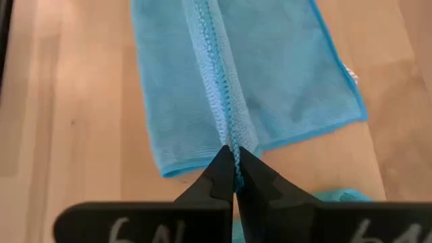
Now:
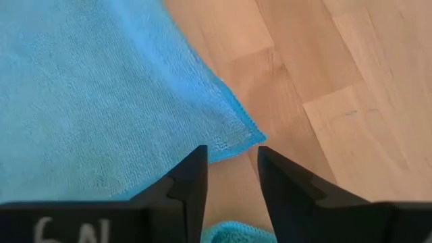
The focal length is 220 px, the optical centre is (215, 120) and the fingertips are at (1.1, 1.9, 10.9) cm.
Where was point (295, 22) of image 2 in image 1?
out of view
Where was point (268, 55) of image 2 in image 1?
[408, 69]
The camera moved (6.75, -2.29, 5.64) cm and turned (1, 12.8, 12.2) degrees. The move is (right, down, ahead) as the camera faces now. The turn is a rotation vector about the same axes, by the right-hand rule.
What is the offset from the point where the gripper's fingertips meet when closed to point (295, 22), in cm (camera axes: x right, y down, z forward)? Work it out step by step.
Same point in image 1: out of view, so can't triangulate
Estimated depth ≈ 16.3 cm
Right of the camera ≈ 6.0 cm
Down from the camera ≈ -7.4 cm
Offset = (right, down, depth) - fingertips = (6.0, -7.4, 16.3) - (1.1, 1.9, 10.9) = (4.9, -9.3, 5.4) cm
Between the fingers? no
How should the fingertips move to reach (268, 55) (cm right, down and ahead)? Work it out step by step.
Same point in image 1: (408, 69)
Lens distortion: small
Corrected for the turn = (408, 69) rotated by (-1, -12.8, -12.2) degrees = (322, 51)
Shift in x = 322 - 268 = 54 px
Pixels from centre = 322 - 215 = 107 px
Depth = (focal length · move right - pixels from centre · move ahead) / shift = (220 · 6.75 - 107 · 5.64) / 54 = (1485 - 603.48) / 54 = 881.52 / 54 = 16.3 cm
Right of the camera = (x - centre x) · depth / focal length = (268 - 215) · 16.3 / 220 = 3.9 cm
Down from the camera = (y - centre y) · depth / focal length = (55 - 120) · 16.3 / 220 = -4.8 cm
Offset = (right, down, depth) - fingertips = (3.9, -4.8, 16.3) - (1.1, 1.9, 10.9) = (2.8, -6.7, 5.4) cm
Between the fingers? no
